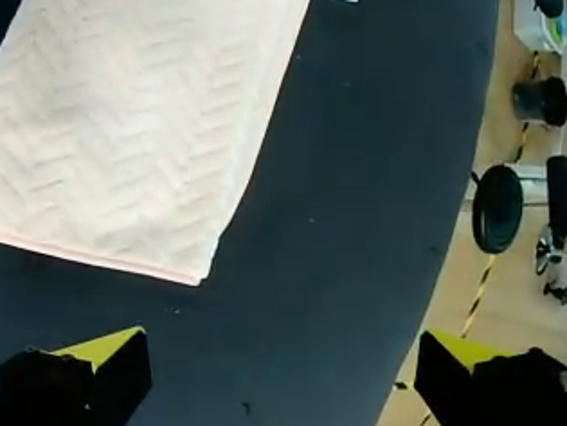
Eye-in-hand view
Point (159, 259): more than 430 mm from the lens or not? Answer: no
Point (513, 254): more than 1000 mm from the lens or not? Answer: yes
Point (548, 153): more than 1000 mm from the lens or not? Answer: yes
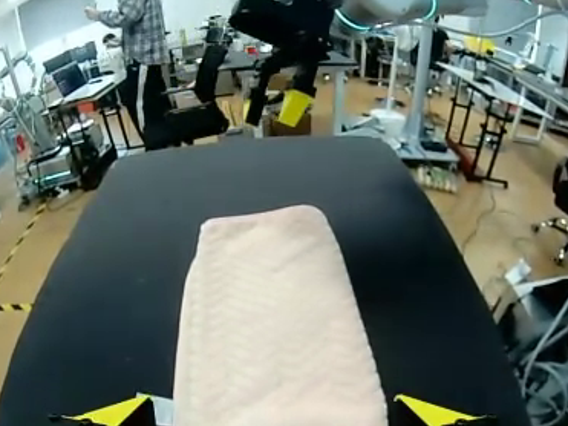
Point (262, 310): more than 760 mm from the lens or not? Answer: no
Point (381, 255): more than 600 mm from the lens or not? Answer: no
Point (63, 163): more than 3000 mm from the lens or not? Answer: no
